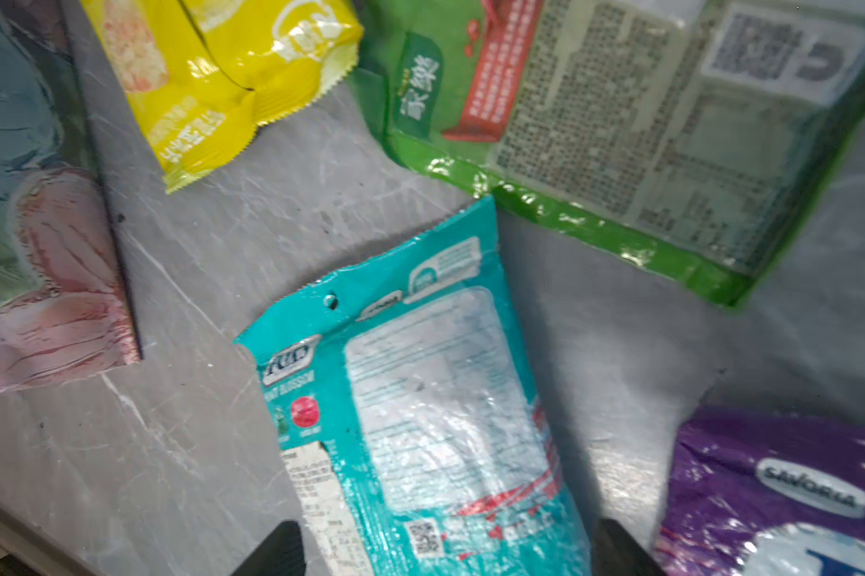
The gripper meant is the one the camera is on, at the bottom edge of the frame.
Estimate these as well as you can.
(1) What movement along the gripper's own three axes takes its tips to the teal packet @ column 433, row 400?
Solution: 0.2 inches left / 0.4 inches up / 1.5 inches forward
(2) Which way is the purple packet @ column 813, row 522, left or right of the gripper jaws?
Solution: right
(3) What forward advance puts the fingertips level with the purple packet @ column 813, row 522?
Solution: 0.3 inches
